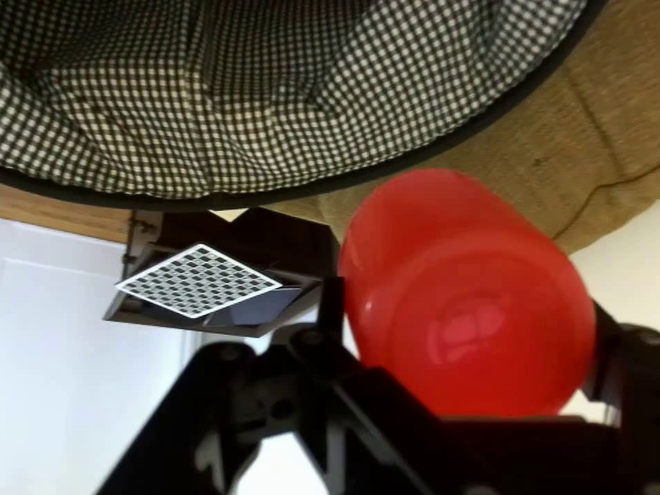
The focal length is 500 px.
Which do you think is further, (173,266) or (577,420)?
(173,266)

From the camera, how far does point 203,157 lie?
410 mm

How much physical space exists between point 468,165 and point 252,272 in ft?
2.328

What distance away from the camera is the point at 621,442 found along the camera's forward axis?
0.252 ft

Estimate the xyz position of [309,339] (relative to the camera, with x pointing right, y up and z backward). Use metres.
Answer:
(-0.005, -0.022, -0.120)

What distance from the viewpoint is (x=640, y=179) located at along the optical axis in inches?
16.67

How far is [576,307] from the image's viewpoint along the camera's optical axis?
0.130 meters

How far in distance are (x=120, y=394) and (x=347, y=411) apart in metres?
1.917

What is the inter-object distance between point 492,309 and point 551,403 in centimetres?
3.2

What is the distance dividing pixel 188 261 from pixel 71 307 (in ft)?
3.495

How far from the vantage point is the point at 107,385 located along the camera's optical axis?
5.885ft

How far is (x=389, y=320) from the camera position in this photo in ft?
0.432

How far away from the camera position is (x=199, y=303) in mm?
1210

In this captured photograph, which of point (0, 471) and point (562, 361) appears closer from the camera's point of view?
point (562, 361)

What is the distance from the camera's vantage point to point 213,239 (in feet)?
3.461

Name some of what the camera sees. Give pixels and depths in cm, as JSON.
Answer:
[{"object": "red cup", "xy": [464, 297], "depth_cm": 12.9}]

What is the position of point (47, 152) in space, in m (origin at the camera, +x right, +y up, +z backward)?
(-0.214, 0.072, -0.393)

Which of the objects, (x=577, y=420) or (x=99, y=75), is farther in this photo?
(x=99, y=75)
